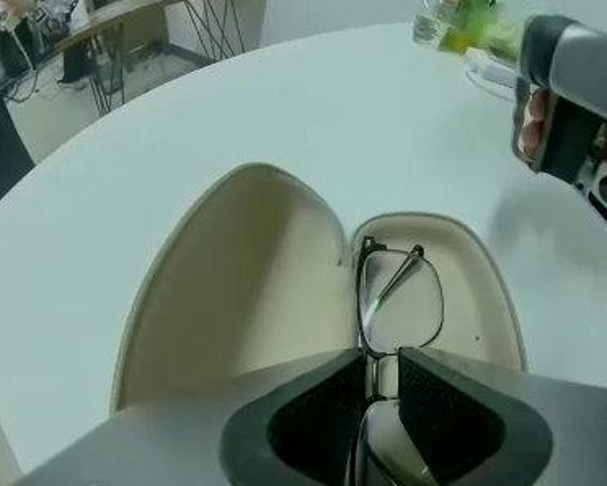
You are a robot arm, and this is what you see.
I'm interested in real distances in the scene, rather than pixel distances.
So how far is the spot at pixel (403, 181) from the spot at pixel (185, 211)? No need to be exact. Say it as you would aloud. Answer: sixteen centimetres
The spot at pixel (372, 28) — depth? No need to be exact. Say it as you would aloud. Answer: forty centimetres
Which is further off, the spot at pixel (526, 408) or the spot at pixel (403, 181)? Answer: the spot at pixel (403, 181)
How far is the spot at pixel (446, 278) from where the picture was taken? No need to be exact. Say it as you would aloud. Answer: thirteen centimetres
